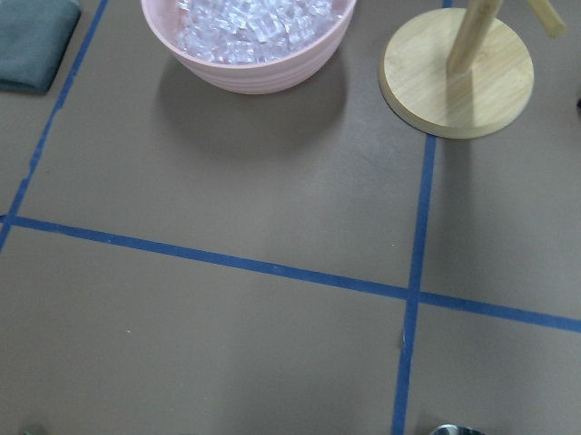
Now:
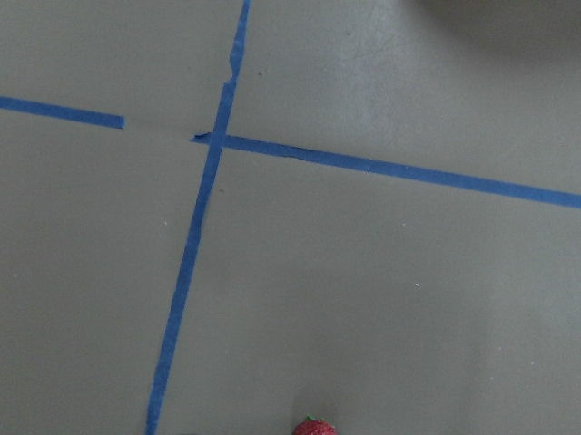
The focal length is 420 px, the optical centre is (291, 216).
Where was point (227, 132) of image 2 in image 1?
[17, 214]
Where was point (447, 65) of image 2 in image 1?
[179, 164]
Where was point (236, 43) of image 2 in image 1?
[36, 150]
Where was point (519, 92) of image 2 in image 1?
[229, 183]
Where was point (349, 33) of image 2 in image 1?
[115, 142]
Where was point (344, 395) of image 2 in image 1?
[59, 416]
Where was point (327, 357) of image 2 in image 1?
[53, 386]
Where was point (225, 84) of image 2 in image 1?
[23, 180]
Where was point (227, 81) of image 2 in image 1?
[24, 177]
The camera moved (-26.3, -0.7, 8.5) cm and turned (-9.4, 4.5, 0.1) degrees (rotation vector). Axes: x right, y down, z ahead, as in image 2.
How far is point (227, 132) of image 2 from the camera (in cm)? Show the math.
Match in image 1: (17, 214)
Lens distortion: small
Without the rotation = (17, 214) rotated by (9.4, -4.5, -0.1) degrees = (-37, 143)
Disparity in x = -37 - 227 = -264 px
Pixels from centre = -37 - 291 = -328 px
Depth = (focal length * move right - pixels from centre * move ahead) / disparity = (420 * (-26.3) - (-328) * 8.5) / (-264) = (-11046 - (-2788)) / (-264) = -8258 / (-264) = 31.3 cm
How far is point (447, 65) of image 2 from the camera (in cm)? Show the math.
Match in image 1: (179, 164)
Lens distortion: small
Without the rotation = (179, 164) rotated by (9.4, -4.5, -0.1) degrees = (138, 90)
Disparity in x = 138 - 447 = -309 px
Pixels from centre = 138 - 291 = -153 px
Depth = (focal length * move right - pixels from centre * move ahead) / disparity = (420 * (-26.3) - (-153) * 8.5) / (-309) = (-11046 - (-1300.5)) / (-309) = -9745.5 / (-309) = 31.5 cm
